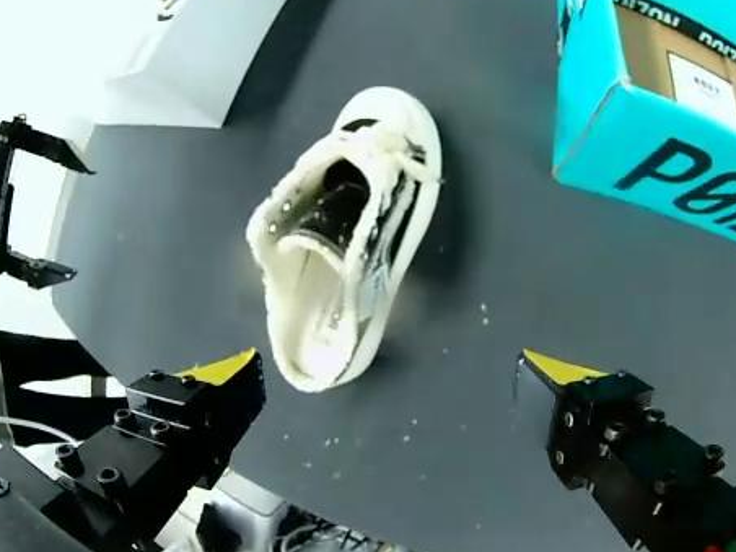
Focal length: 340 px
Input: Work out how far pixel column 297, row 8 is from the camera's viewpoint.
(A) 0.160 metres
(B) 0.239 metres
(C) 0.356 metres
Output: C
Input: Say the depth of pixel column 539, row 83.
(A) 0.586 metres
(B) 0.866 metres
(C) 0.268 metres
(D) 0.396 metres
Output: C
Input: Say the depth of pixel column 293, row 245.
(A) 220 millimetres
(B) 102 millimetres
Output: A
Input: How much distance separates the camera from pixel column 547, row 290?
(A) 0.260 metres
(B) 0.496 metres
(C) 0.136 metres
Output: A
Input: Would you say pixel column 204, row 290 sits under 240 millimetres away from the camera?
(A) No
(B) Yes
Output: A
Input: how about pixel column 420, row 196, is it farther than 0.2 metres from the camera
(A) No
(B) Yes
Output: B
